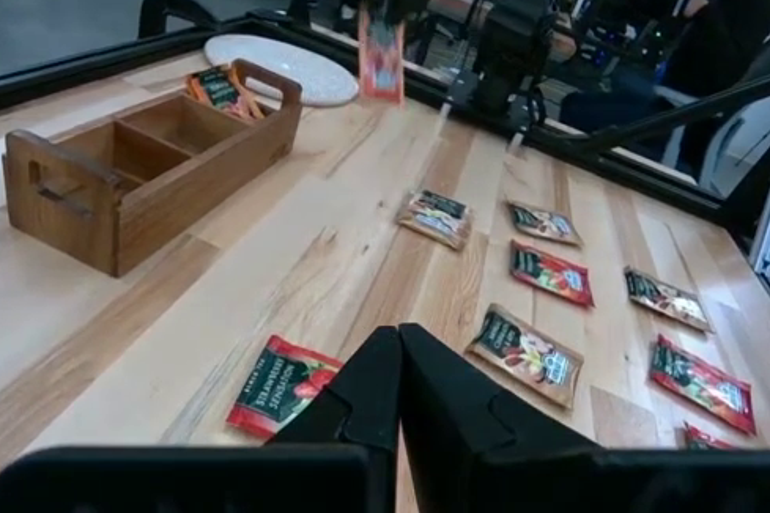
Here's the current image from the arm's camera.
Of the two candidates, the small wooden box at 115,184 and the red tea sachet at 717,391, the one nearest the TCP is the small wooden box.
